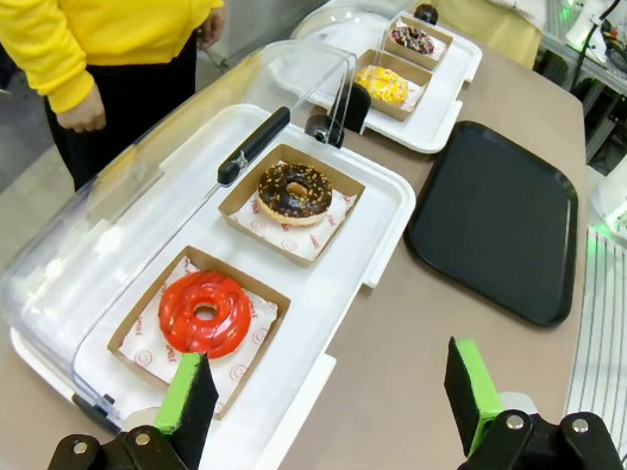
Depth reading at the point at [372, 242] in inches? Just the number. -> 21.0
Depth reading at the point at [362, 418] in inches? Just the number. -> 16.1
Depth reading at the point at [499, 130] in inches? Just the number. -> 29.3
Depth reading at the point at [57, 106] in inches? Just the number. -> 22.4
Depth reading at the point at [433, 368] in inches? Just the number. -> 17.9
